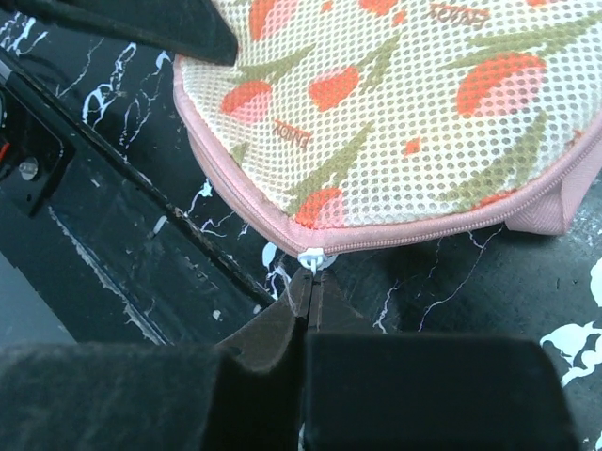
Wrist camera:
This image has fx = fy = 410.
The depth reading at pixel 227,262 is 0.26 meters.
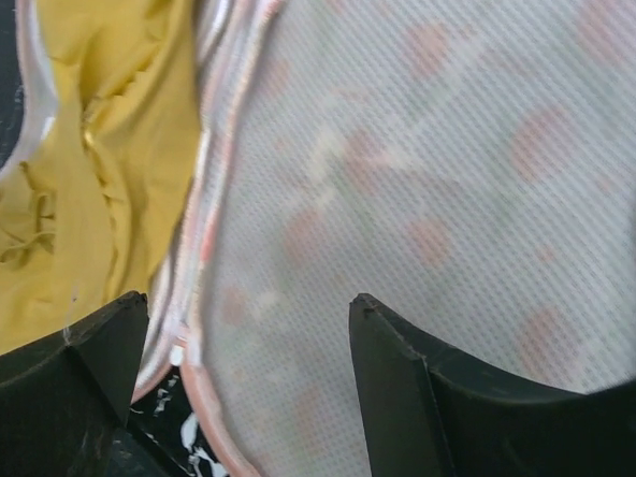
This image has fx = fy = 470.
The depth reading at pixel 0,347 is 0.25 meters.
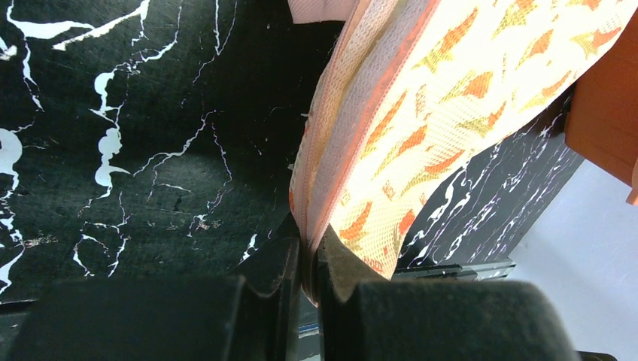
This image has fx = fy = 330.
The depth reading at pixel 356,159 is 0.11 meters.
